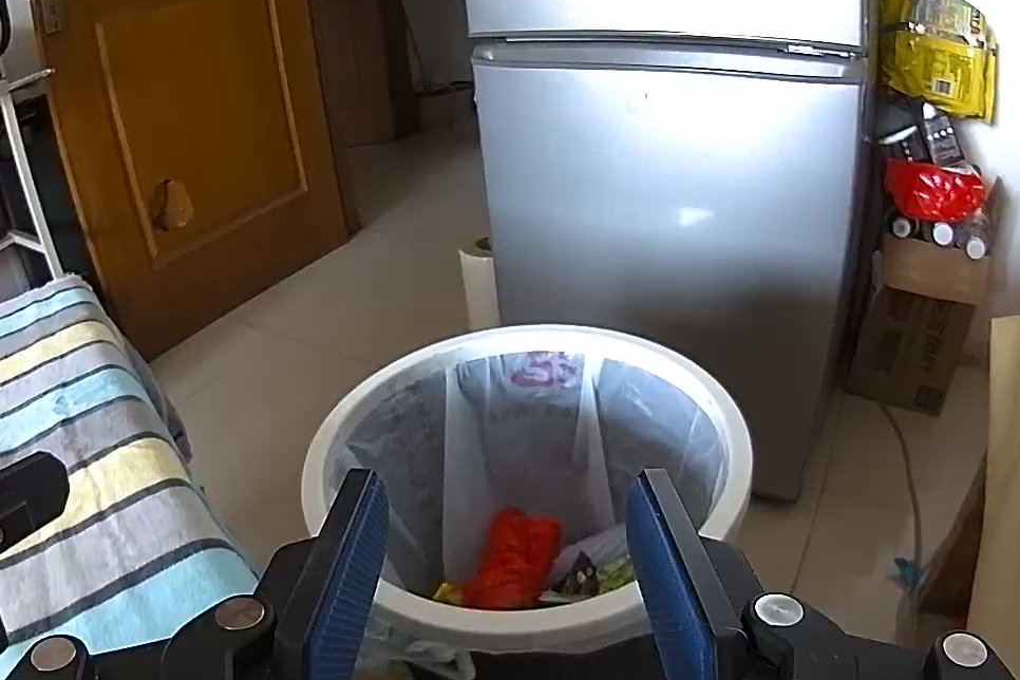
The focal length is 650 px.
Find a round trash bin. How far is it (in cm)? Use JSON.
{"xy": [730, 420], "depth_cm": 33.9}
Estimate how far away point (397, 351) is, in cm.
136.0
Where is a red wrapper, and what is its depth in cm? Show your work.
Pixel: (513, 558)
Opposite edges: (481, 552), (549, 577)
Apparent span = √((549 - 481)² + (577 - 552)²) = 72 px
Physical span ≈ 4.9 cm
Distance from the camera = focal length · physical span / apparent span = 650 · 4.9 / 72 = 44.2 cm
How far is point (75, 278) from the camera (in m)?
0.543
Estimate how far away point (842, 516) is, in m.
0.824
